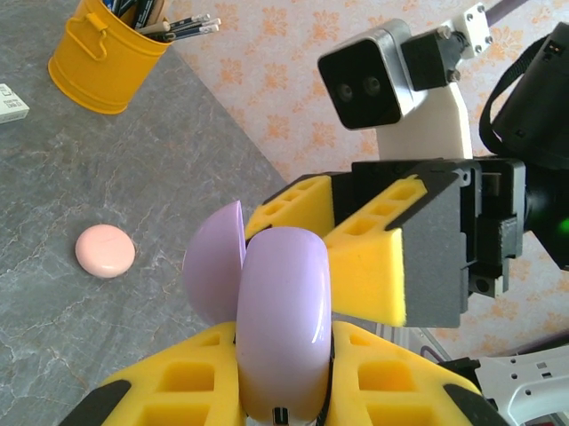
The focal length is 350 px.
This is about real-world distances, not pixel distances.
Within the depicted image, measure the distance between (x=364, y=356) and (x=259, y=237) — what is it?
3.3 cm

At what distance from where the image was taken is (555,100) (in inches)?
6.87

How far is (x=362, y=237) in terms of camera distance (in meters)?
0.12

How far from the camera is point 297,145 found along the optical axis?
0.69 m

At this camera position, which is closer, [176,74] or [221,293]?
[221,293]

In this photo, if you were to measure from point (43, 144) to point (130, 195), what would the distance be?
9.3 cm

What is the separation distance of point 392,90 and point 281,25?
0.54 metres

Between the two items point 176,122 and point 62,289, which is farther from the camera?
point 176,122

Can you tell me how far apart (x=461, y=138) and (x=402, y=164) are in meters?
0.03

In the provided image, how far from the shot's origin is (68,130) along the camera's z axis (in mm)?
365

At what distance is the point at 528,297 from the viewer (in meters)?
0.65

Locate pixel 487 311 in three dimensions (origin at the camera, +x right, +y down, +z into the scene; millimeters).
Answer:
(414, 194, 691)

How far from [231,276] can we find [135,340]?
0.25 meters

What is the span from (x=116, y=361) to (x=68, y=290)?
0.07m

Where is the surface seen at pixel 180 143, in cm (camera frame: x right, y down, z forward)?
(-14.1, -9.9, 49.2)

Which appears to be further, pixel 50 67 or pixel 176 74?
pixel 176 74

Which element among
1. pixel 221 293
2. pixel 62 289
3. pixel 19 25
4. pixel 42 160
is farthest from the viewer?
pixel 19 25

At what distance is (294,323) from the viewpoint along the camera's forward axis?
6.5cm

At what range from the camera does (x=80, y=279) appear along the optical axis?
0.29 m

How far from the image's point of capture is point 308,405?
6.8cm

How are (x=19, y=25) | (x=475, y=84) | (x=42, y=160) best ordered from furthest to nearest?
(x=475, y=84) > (x=19, y=25) > (x=42, y=160)

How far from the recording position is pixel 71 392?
245 mm

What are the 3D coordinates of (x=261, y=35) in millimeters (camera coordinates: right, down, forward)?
(-34, -325, 635)
